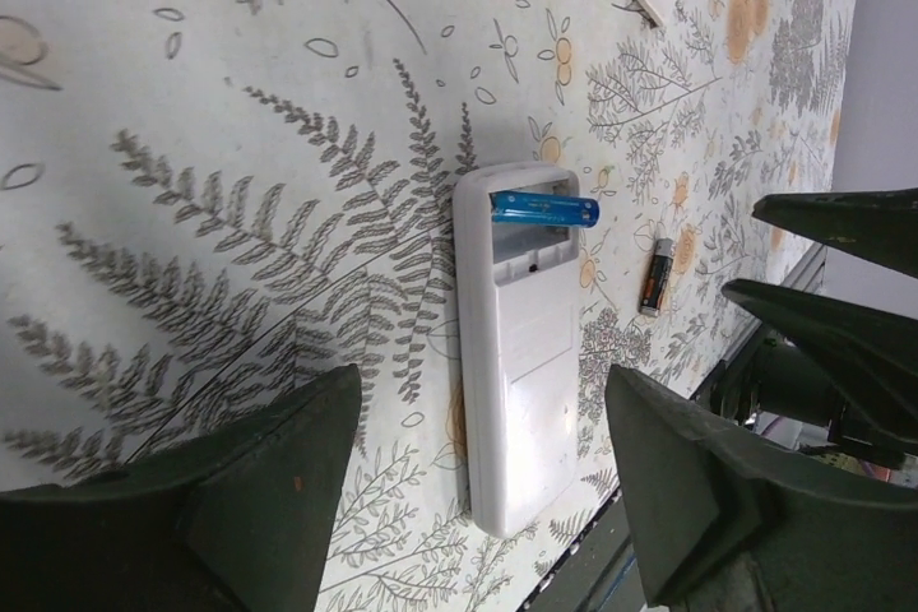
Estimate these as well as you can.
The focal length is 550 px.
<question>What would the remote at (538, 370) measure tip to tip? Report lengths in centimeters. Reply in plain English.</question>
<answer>Tip to tip, the remote at (538, 370) measures about 13.1 cm.</answer>
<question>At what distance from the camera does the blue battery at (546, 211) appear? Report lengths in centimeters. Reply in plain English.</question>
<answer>The camera sees the blue battery at (546, 211) at a depth of 17.9 cm.</answer>
